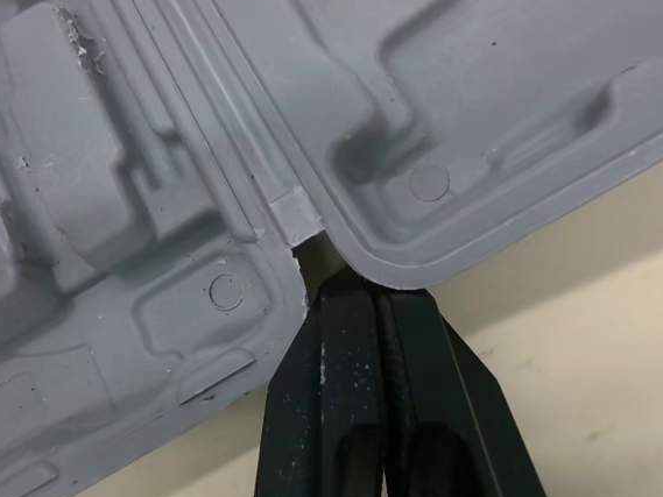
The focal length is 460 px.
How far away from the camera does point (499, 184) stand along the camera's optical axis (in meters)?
0.084

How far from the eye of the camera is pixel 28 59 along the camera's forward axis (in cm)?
9.9

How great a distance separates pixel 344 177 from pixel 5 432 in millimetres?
92

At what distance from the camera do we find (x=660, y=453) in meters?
0.093

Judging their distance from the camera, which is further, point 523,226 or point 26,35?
point 26,35

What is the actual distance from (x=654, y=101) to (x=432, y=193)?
39 millimetres

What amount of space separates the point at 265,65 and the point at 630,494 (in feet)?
0.375

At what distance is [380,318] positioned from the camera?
0.077 metres

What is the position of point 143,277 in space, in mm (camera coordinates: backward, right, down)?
(-99, -41, 6)

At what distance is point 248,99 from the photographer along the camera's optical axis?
0.290 ft

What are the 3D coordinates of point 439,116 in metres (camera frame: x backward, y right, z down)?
(-0.092, 0.022, -0.027)

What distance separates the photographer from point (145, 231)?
0.093 meters

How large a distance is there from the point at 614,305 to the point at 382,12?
3.17 inches

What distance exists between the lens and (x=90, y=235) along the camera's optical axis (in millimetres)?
92

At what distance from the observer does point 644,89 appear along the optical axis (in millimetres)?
75

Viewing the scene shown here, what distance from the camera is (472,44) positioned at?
3.58 inches

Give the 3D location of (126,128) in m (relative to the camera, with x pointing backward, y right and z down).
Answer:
(-0.096, -0.044, -0.026)

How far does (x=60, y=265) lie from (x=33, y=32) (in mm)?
53

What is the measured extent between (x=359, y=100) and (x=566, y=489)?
0.090 metres

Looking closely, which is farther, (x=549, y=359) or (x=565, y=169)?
(x=549, y=359)
